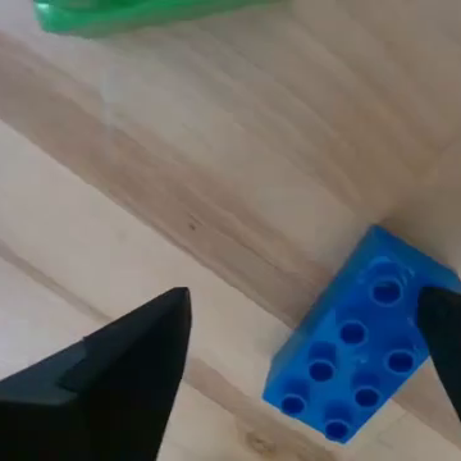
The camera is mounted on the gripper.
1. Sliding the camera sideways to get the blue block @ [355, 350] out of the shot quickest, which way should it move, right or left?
left
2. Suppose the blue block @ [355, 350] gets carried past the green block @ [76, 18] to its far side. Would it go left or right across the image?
left
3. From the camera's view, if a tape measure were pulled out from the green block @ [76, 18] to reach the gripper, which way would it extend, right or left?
right
